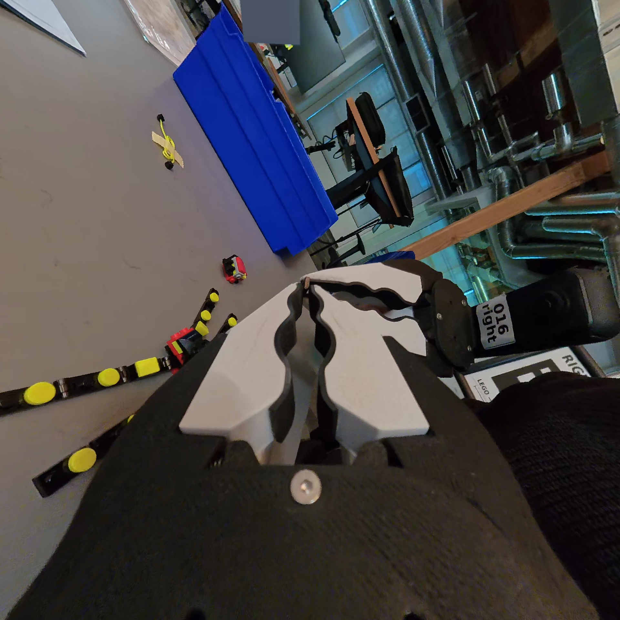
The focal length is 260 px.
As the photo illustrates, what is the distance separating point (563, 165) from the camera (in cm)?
273.1

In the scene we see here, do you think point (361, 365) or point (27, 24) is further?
point (27, 24)

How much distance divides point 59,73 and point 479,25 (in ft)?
16.970

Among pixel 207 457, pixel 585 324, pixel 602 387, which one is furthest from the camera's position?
pixel 602 387

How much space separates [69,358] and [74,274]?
0.147ft

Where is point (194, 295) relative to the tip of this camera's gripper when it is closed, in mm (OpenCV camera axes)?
(-91, 3, 53)

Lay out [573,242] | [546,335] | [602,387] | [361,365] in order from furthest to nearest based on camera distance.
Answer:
[573,242]
[602,387]
[546,335]
[361,365]

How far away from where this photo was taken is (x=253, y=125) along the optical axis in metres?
0.344

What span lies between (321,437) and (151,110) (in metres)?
0.387

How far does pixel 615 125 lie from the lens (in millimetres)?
1800

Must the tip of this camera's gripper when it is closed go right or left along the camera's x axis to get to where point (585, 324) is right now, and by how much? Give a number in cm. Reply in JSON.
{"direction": "right", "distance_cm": 15.5}

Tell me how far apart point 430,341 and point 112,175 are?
0.260 m

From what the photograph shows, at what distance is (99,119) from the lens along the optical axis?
194 mm

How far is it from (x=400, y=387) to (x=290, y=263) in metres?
0.409

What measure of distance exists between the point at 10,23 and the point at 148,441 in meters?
0.272

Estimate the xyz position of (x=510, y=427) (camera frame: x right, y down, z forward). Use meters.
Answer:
(0.162, 0.095, 0.211)

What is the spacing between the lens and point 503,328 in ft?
0.644

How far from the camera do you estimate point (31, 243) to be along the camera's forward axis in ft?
0.396

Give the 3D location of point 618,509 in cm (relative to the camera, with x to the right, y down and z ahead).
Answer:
(15.8, 10.2, 13.3)

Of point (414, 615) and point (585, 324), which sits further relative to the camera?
point (585, 324)

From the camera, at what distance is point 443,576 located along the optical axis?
0.040m

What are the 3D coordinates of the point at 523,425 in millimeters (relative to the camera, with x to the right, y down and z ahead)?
(169, 91, 206)

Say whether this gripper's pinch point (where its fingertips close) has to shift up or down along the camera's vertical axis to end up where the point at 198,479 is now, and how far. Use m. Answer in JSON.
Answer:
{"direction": "down", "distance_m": 0.048}

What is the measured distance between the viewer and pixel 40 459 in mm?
94

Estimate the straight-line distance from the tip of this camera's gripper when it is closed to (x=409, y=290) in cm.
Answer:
8.7

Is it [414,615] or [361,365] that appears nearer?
[414,615]

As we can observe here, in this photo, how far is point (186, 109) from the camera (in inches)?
13.50
